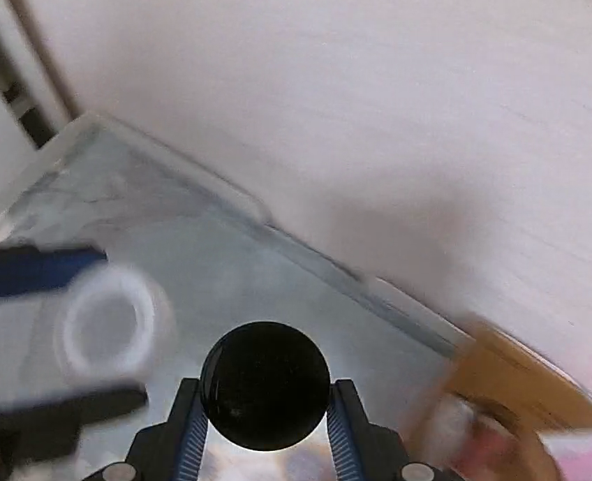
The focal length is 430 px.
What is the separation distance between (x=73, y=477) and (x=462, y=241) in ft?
1.22

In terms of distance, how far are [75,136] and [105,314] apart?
0.24m

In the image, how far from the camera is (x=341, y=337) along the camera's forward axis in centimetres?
37.5

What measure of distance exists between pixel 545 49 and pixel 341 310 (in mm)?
292

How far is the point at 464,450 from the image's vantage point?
0.979 feet

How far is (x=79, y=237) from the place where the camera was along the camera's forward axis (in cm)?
44.5

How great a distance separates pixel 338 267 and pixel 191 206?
174 mm

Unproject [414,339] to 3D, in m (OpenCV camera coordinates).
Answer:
(0.107, 0.087, 0.369)

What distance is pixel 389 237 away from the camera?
320 mm

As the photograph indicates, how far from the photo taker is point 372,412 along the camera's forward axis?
33.8 cm

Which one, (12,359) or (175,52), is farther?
(12,359)

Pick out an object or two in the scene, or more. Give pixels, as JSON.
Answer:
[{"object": "white ring", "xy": [111, 326]}]

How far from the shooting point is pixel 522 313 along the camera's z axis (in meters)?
0.27

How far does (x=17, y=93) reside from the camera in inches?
17.26

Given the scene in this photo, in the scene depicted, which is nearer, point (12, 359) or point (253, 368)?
point (253, 368)

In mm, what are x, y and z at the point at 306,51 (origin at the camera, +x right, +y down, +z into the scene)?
(8, -110, 231)

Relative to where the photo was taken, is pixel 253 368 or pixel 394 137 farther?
pixel 394 137

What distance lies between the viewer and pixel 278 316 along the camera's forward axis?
15.27 inches
